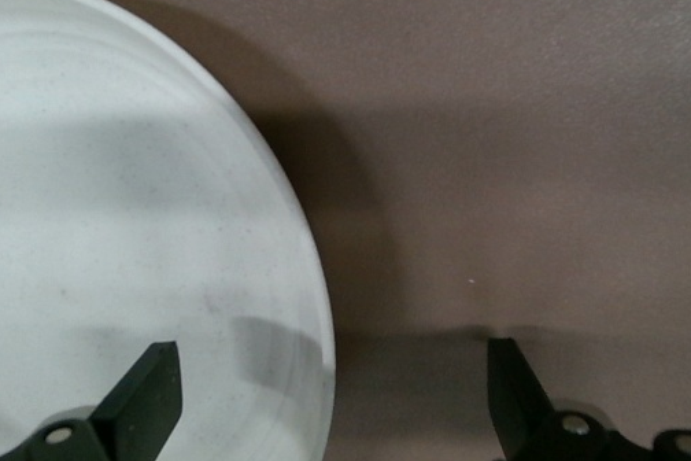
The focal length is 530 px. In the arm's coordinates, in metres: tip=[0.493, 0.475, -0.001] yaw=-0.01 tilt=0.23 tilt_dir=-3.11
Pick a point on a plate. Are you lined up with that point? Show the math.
Plate: pixel (114, 213)
Spot straight below the gripper: (334, 350)
Gap right in the picture ≈ -0.069 m
Gap up in the picture ≈ 0.042 m
Picture right, in the arm's axes = (cos(yaw), sin(yaw)) = (cos(-0.01), sin(-0.01)) = (1.000, -0.010)
Picture up, in the arm's axes = (-sin(yaw), cos(yaw)) = (0.010, 1.000)
Move = gap right * picture right + gap up * picture up = -0.069 * (1.000, -0.010) + 0.042 * (0.010, 1.000) = (-0.069, 0.043) m
Goal = tip + move = (0.493, 0.475) + (-0.069, 0.043) = (0.424, 0.518) m
Distance to move = sqrt((-0.069)^2 + 0.043^2) = 0.081 m
Lined up (within 0.02 m)? 0.081 >= 0.02, so no
